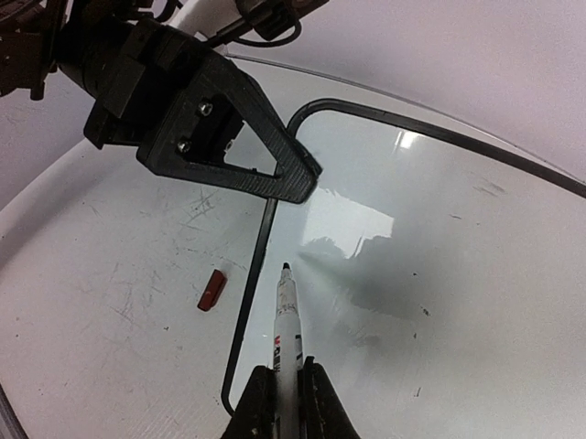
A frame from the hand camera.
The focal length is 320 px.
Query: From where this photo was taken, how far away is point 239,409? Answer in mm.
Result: 68 mm
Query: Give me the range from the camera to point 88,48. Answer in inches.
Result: 5.8 in
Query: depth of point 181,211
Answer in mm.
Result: 368 mm
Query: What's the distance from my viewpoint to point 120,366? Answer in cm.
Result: 25.0 cm
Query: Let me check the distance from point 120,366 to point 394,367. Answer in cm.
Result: 24.8 cm
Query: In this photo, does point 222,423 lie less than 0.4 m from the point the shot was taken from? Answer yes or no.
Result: Yes
